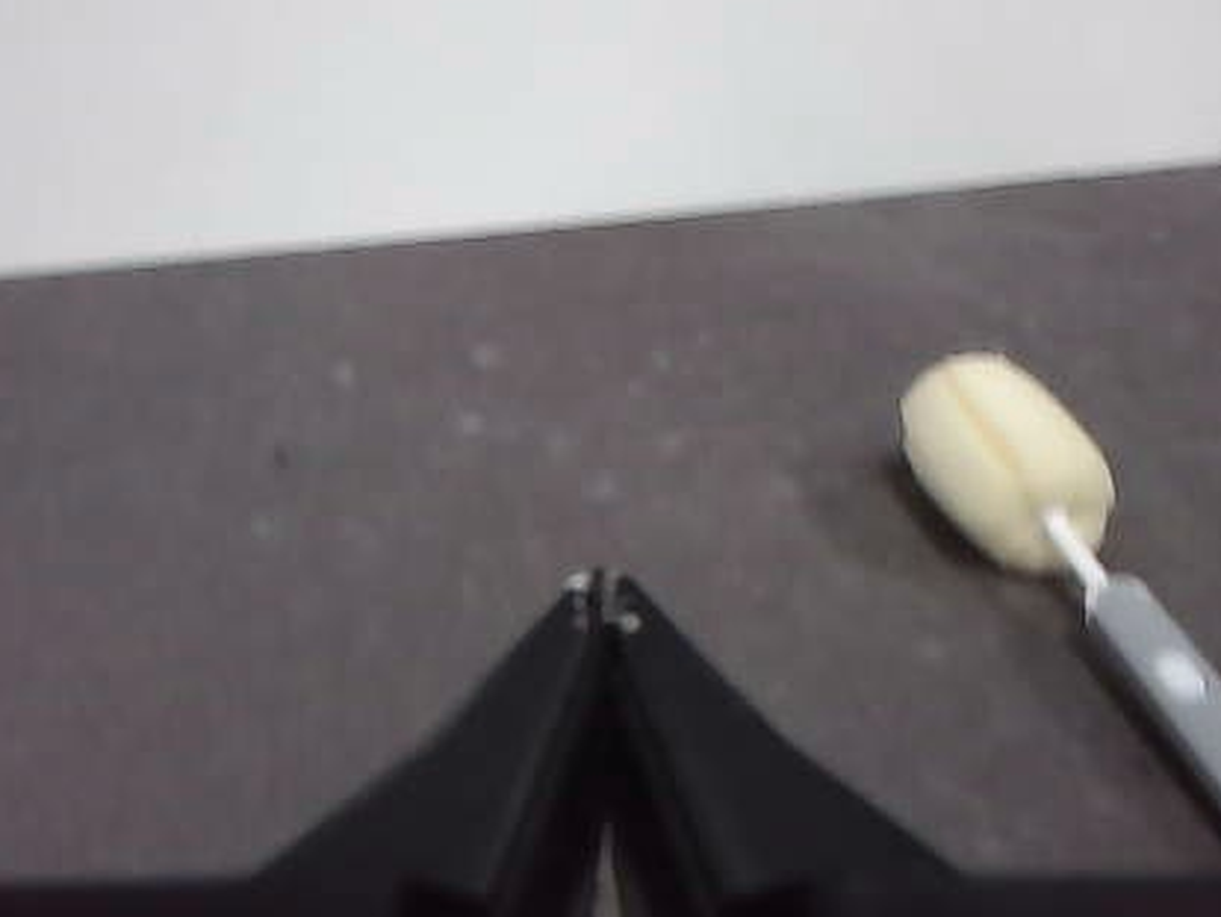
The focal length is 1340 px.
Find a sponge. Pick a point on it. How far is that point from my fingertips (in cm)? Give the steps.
Where the fingertips would meet: pixel (614, 674), depth ≈ 12.3 cm
Sponge: pixel (998, 452), depth ≈ 42.9 cm
Ahead = object depth - fingertip depth = 42.9 - 12.3 = 30.6 cm
Right of the fingertips ≈ 12.5 cm
Down from the fingertips ≈ 0.2 cm
Distance = √(ahead² + right² + down²) = √(30.6² + 12.5² + 0.2²) = 33.1 cm
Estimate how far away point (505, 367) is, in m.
0.602
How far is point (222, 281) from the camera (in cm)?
71.7
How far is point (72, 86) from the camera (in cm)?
69.7
